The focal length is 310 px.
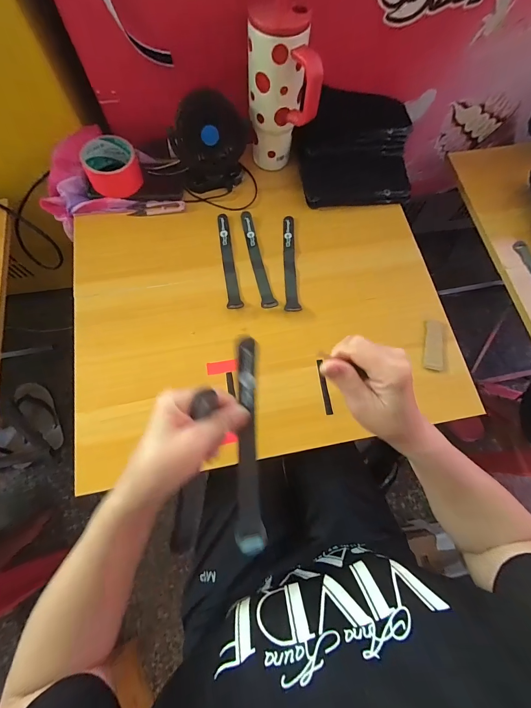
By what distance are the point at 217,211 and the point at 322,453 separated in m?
0.464

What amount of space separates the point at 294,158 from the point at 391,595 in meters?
0.671

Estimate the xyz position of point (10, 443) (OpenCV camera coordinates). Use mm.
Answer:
(-796, 278, 958)

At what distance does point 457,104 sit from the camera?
0.626 meters

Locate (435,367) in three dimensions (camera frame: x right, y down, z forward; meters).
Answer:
(0.260, 0.021, 0.471)

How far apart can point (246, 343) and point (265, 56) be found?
0.435 m

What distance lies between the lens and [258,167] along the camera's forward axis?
1.939 feet

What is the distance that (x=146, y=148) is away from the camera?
600 millimetres

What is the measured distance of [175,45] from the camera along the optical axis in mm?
461

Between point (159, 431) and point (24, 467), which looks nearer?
point (159, 431)

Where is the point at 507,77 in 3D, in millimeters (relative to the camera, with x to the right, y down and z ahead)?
(451, -516, 573)

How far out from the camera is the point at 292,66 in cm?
43.6

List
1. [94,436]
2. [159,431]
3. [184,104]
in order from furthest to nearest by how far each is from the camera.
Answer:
[184,104] > [94,436] > [159,431]

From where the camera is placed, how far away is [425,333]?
0.497 meters

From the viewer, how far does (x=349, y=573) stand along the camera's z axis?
0.308 metres

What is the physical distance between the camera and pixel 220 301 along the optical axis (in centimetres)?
50.0

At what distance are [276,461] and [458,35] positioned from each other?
0.784 m

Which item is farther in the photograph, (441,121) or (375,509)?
(441,121)

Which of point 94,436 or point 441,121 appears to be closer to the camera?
point 94,436

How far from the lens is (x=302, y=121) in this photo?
0.473 meters

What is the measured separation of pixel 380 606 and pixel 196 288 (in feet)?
1.495

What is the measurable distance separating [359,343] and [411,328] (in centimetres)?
27.9

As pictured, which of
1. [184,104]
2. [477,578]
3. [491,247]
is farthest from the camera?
[491,247]
